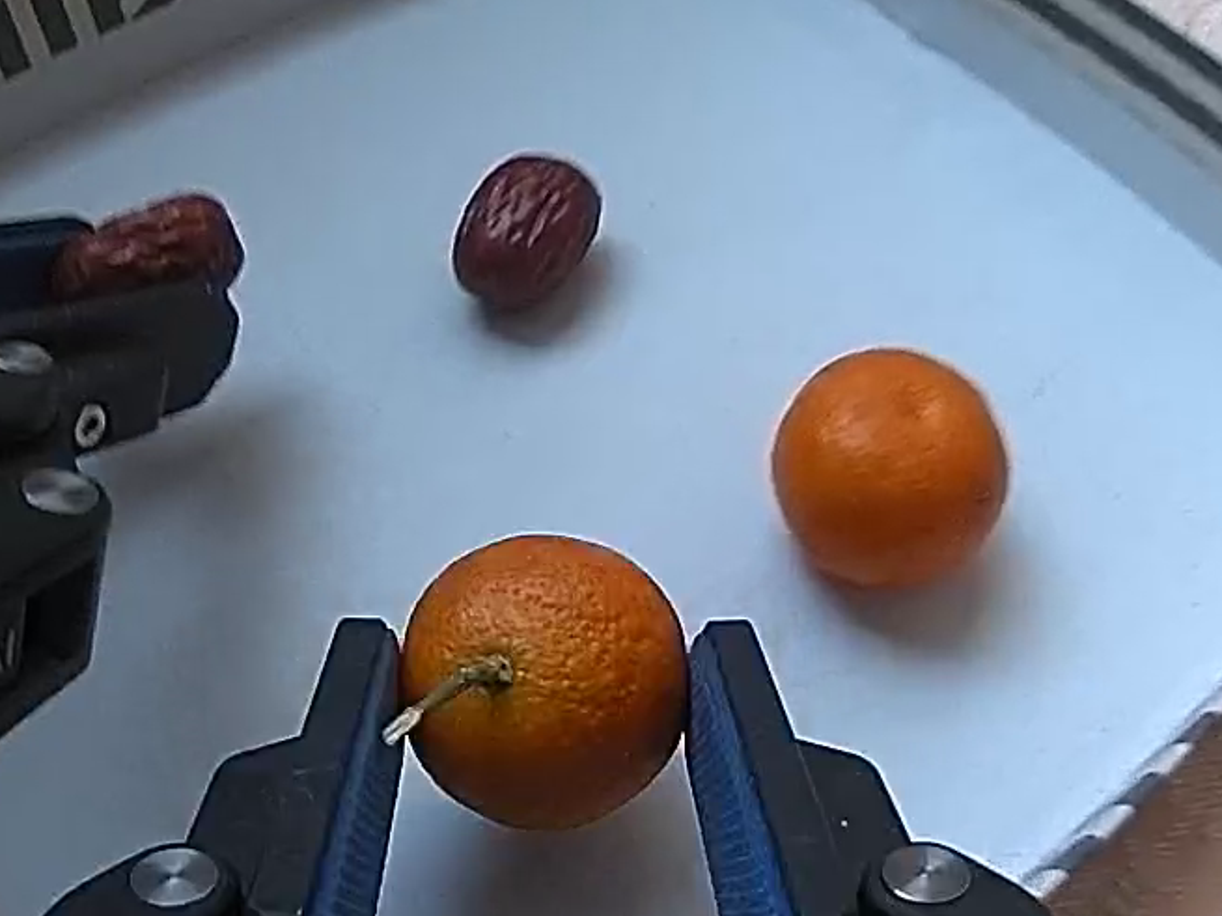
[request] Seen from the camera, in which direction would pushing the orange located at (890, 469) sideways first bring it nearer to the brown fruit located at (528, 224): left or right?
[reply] left
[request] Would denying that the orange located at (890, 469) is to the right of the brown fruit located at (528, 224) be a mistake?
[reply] yes
